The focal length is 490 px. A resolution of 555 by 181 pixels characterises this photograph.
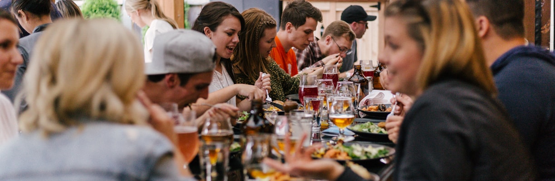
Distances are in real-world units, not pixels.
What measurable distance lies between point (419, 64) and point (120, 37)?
0.70 meters

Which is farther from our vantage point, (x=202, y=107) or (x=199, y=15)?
(x=199, y=15)

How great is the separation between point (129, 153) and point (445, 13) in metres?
0.78

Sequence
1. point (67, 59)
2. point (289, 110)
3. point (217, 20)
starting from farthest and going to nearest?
point (217, 20)
point (289, 110)
point (67, 59)

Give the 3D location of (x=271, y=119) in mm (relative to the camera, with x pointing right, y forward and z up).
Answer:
(-26, 2078, -123)

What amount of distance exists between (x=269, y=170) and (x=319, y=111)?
127 centimetres

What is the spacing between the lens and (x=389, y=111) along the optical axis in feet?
9.66

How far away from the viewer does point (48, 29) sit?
101 centimetres

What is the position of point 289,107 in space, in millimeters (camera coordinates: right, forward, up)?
(58, 2287, -77)

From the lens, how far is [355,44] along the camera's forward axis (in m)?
7.89

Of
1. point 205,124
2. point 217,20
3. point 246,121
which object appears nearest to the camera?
point 205,124

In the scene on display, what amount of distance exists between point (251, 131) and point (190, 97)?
10.7 inches

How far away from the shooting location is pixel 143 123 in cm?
103

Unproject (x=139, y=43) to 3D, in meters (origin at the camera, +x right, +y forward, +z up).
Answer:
(-0.29, 1.04, 0.10)

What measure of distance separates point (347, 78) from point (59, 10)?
8.98 ft

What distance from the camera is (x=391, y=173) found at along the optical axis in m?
1.67

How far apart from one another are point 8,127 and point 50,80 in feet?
3.02

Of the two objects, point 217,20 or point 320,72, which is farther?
point 320,72

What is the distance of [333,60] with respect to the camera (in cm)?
486

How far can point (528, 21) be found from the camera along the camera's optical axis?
455 centimetres

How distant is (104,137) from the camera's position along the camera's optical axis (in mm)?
916

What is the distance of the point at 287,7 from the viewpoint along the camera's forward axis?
525cm

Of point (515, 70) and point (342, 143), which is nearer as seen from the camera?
point (515, 70)
